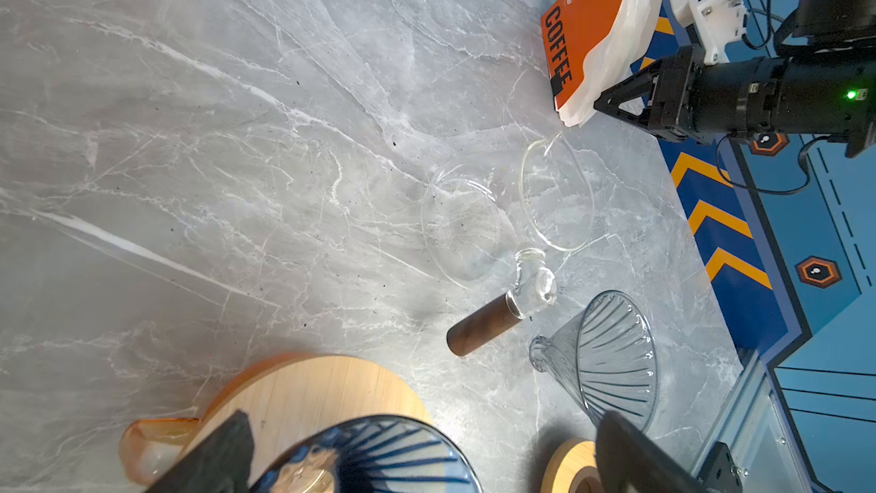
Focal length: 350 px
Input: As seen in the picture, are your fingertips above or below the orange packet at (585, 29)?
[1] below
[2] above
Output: 1
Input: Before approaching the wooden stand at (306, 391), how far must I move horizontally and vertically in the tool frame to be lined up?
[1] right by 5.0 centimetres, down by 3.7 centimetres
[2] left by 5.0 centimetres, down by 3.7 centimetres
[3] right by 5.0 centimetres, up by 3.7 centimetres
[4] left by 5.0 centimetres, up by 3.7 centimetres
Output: 2
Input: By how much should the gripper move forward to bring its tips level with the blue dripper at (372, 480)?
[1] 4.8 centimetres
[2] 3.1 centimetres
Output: 2
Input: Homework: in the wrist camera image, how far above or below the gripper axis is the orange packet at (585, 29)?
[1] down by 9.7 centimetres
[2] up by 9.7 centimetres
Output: 2
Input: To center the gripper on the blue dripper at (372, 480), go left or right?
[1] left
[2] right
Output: 1
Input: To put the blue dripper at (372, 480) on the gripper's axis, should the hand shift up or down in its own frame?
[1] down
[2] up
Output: 1
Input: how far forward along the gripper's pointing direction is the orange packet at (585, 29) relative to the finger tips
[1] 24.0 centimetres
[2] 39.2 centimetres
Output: 2
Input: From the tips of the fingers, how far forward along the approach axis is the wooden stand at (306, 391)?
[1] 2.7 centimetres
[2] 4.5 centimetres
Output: 2
